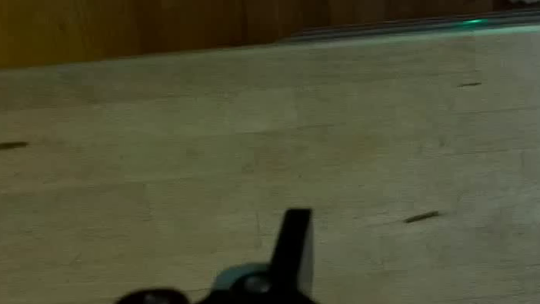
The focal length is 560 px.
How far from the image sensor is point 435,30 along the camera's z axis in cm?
30.4

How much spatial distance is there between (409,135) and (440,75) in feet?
0.124

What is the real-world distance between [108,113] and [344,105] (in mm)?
129

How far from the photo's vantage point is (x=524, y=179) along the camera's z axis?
311mm

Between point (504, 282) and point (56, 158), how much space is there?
0.888 ft

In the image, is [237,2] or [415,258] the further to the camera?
[237,2]

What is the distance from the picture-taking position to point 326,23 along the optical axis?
1.169m

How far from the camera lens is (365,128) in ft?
1.031

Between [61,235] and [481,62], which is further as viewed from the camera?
[61,235]

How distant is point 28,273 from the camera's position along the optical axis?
1.164ft

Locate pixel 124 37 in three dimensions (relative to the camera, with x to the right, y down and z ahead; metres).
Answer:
(-0.294, -0.236, 1.233)

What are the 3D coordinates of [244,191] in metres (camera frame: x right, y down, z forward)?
(-0.014, 0.023, 0.330)

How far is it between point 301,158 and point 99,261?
13.4cm

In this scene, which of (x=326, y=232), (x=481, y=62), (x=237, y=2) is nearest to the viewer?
(x=481, y=62)

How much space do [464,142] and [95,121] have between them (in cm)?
20.6

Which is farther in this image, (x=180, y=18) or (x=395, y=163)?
(x=180, y=18)

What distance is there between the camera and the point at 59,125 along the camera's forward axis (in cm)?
33.2

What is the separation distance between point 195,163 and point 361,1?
0.905 metres

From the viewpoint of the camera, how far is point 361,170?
32.0 centimetres

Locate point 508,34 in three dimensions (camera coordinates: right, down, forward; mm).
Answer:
(130, -65, 294)

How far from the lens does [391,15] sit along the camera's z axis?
1.146 metres

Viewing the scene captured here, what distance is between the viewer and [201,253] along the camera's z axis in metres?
0.342

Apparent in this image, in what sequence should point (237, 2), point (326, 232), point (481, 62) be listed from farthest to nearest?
point (237, 2) → point (326, 232) → point (481, 62)
